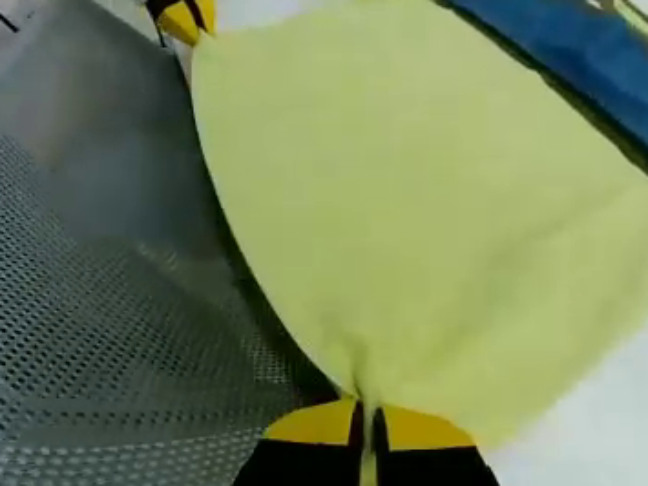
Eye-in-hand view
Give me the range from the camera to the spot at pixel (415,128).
About 23 centimeters.
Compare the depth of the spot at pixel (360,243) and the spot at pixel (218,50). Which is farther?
The spot at pixel (218,50) sits farther back.
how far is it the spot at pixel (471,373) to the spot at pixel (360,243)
Looks like 8 centimeters.
